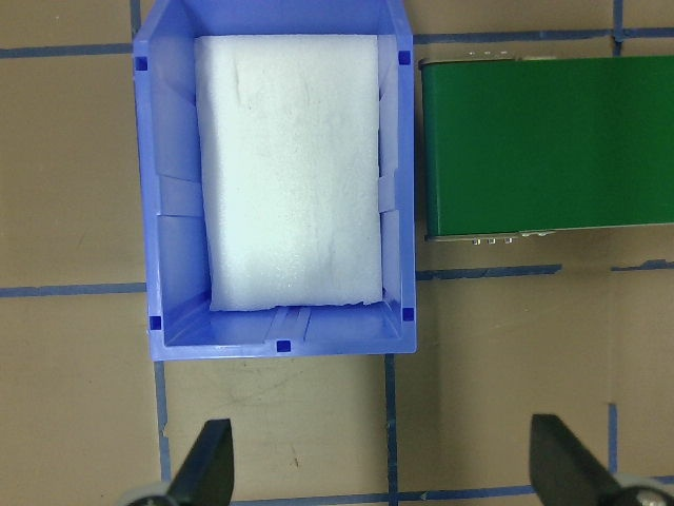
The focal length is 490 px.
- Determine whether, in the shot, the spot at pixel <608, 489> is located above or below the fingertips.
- The spot at pixel <608, 489> appears below the fingertips in the shot.
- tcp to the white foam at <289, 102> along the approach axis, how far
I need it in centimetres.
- 32.2 cm.
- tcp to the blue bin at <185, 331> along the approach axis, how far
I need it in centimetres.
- 24.2 cm.
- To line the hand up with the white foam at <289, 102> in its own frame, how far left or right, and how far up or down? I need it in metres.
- The gripper should go 0.063 m to the left and 0.166 m up.
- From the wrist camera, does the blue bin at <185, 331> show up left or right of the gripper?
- That's left.
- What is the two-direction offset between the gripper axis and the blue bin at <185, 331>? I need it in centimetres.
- Aligning the claw with the blue bin at <185, 331> in gripper coordinates takes 14.2 cm to the left and 3.4 cm down.
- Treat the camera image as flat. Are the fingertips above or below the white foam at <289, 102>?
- The fingertips appear below the white foam at <289, 102> in the camera image.
